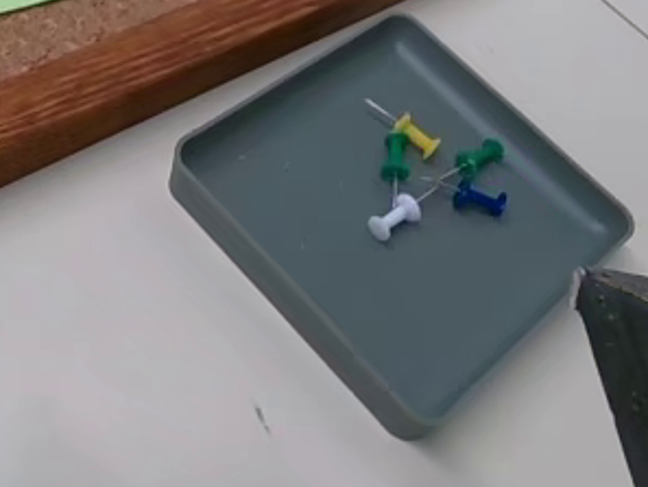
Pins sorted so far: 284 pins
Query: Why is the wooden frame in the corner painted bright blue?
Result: It isn't blue; the wooden frame is a reddish brown.
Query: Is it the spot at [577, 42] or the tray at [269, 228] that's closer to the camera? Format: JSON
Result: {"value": "tray at [269, 228]"}
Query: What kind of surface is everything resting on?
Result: It's a plain, whitish surface with a few small marks on it.
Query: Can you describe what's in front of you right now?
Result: A shallow grey tray with rounded corners holds a handful of colourful push pins on a pale surface. The wooden edge of what looks like a cork board shows at the upper left, and a dark gripper finger pokes in from the right.
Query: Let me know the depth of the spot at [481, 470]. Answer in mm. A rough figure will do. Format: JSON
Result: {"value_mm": 203}
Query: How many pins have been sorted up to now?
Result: 284 pins
